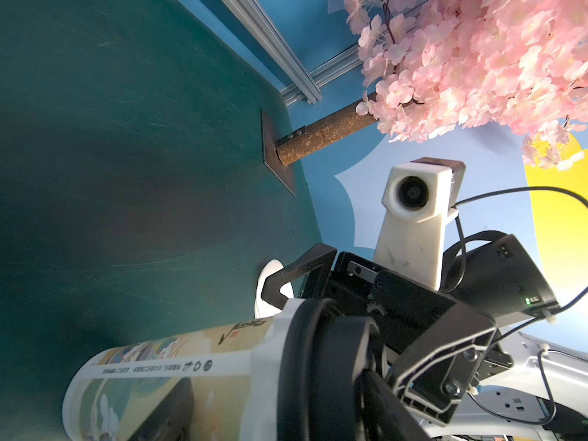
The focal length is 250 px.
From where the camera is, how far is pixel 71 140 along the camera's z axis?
17.9cm

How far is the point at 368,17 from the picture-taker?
461 millimetres

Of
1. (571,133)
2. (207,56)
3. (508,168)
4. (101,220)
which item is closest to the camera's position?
(101,220)

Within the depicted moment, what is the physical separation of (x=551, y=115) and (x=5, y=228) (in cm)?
61.7

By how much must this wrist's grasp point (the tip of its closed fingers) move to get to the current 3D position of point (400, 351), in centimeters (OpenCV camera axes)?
(7.4, 2.3, 6.7)

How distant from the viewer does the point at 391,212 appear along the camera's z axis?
0.176 meters

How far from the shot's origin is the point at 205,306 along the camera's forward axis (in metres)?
0.256

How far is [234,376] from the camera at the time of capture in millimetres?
75

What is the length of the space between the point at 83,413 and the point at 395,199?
218mm

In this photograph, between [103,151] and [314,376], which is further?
[103,151]

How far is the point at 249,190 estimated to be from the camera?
393 mm

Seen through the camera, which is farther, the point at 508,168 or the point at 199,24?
the point at 508,168

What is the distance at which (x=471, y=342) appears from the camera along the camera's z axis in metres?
0.135

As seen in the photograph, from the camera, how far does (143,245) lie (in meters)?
0.210

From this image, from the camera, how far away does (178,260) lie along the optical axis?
0.240 m

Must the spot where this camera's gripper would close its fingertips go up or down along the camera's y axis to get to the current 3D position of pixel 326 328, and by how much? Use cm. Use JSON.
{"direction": "up", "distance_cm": 2.2}

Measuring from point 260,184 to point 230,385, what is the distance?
14.84 inches

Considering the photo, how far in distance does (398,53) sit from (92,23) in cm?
40.5

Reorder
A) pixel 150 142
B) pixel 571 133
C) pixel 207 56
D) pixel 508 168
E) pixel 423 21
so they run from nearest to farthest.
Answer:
1. pixel 150 142
2. pixel 207 56
3. pixel 423 21
4. pixel 571 133
5. pixel 508 168

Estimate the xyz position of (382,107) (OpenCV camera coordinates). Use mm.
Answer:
(148, -179, 443)

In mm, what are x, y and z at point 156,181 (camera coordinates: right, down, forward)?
(-137, -36, 239)

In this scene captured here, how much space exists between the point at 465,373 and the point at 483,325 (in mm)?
29

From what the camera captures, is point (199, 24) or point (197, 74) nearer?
point (197, 74)

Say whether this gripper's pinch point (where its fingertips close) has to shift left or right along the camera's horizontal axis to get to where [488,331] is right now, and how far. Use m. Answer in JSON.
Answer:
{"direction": "right", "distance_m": 0.108}

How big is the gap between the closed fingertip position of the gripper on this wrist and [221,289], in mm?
210

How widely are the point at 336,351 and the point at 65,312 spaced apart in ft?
0.592

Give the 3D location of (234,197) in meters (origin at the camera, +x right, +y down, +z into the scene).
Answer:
(-0.087, -0.030, 0.350)
